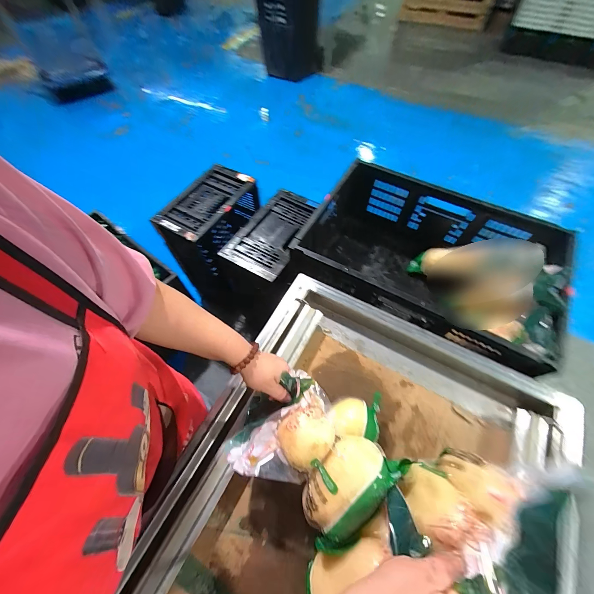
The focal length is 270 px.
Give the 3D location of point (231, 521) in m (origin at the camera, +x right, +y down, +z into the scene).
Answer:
(-0.110, 0.378, 0.453)

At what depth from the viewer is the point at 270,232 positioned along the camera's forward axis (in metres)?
1.03

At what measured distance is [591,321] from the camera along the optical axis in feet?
5.01

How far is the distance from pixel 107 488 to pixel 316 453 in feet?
0.83

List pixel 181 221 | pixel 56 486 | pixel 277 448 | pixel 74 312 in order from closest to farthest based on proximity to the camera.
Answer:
pixel 56 486 < pixel 74 312 < pixel 277 448 < pixel 181 221

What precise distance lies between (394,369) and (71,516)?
1.760 ft

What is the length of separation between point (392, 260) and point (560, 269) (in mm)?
408

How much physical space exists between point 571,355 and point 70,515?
1923 millimetres

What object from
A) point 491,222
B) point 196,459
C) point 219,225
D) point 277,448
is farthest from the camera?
point 219,225

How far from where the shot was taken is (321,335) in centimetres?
60.7

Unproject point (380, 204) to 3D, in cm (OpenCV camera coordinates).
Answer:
(27.5, -30.4, 88.3)

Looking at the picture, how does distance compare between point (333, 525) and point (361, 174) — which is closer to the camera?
point (333, 525)

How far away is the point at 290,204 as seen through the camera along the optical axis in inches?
42.75

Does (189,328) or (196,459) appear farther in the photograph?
(196,459)

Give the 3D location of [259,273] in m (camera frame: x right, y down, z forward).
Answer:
(-0.127, -0.077, 0.900)

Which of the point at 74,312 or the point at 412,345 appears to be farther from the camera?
the point at 412,345

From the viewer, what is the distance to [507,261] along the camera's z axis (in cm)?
70.4

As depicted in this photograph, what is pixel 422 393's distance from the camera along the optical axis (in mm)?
553

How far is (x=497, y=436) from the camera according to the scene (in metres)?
0.52

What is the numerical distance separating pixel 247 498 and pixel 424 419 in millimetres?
358

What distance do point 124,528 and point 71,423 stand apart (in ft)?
0.37

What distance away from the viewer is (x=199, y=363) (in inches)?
50.37

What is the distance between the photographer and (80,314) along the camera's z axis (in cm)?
22.6
